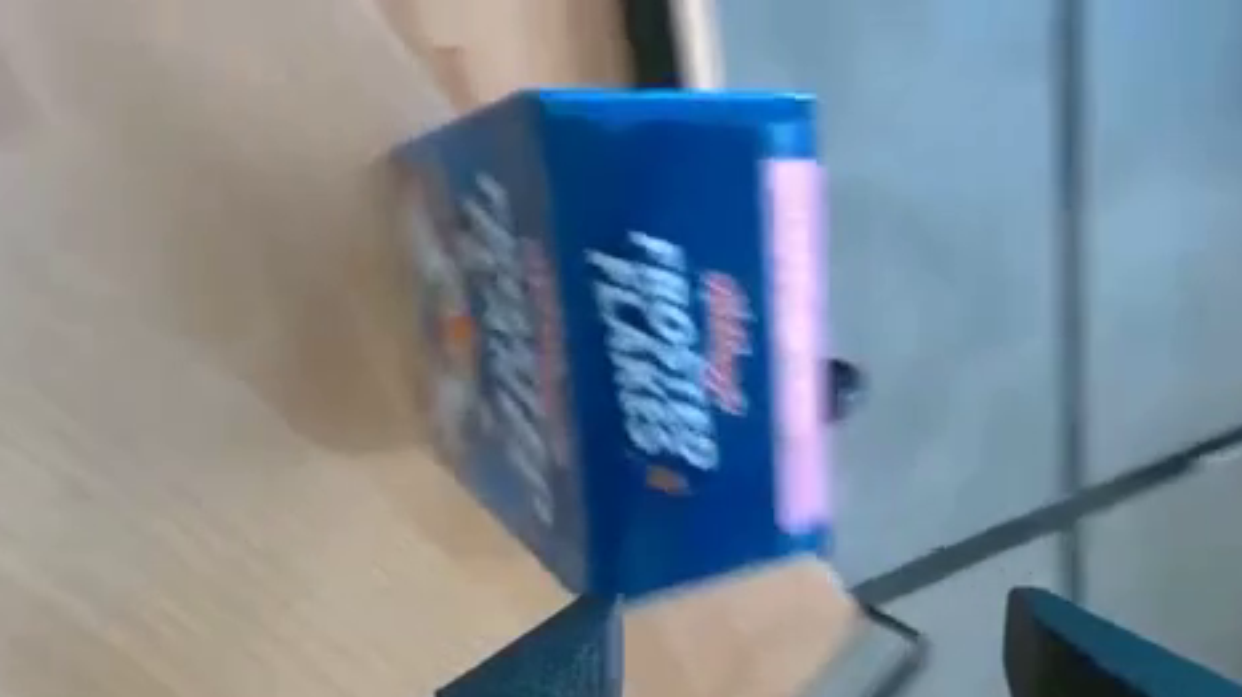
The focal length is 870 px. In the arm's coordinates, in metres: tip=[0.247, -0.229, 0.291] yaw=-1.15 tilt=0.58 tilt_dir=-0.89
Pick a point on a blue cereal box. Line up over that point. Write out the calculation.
Blue cereal box: pixel (628, 328)
Going straight down, the gripper lands at: (718, 566)
Gap right in the picture ≈ -0.012 m
Gap up in the picture ≈ 0.036 m
Picture right, in the arm's axes = (cos(yaw), sin(yaw)) = (cos(-1.15), sin(-1.15)) = (0.408, -0.913)
Picture up, in the arm's axes = (-sin(yaw), cos(yaw)) = (0.913, 0.408)
Move = gap right × picture right + gap up × picture up = -0.012 × (0.408, -0.913) + 0.036 × (0.913, 0.408) = (0.028, 0.026) m
Goal = tip + move = (0.247, -0.229) + (0.028, 0.026) = (0.275, -0.203) m
Length of the move = √(0.028² + 0.026²) = 0.038 m
Lined up before moving (within 0.02 m)? 0.038 ≥ 0.02, so no
